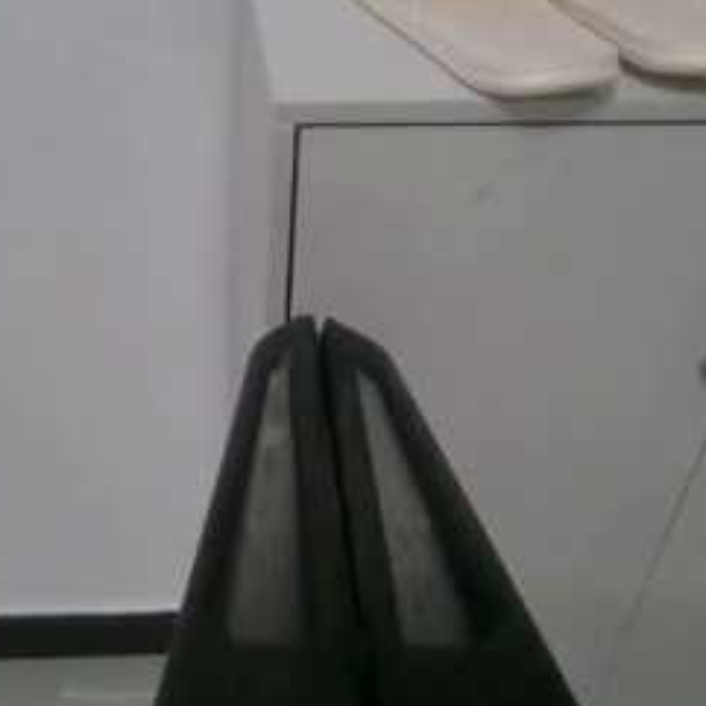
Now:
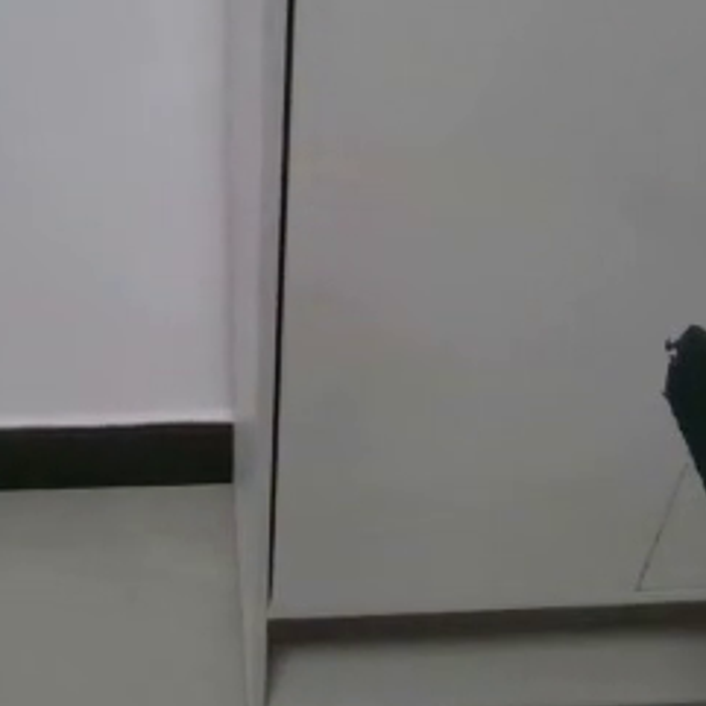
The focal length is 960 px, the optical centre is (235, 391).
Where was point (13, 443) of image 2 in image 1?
[48, 625]
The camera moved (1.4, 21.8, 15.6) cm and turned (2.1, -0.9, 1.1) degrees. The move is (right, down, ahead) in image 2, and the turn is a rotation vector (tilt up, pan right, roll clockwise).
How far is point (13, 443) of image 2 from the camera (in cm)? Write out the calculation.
Same point in image 1: (48, 625)
Lens distortion: small
With the camera's turn undone = (48, 625) rotated by (-2.1, 0.9, -1.1) degrees = (67, 665)
Parallax in y = 665 - 443 = 222 px
Pixels from centre = 665 - 391 = 274 px
Depth = (focal length × move down - pixels from centre × move ahead) / parallax = (960 × 21.8 - 274 × 15.6) / 222 = (20928 - 4274.4) / 222 = 16653.6 / 222 = 75.0 cm
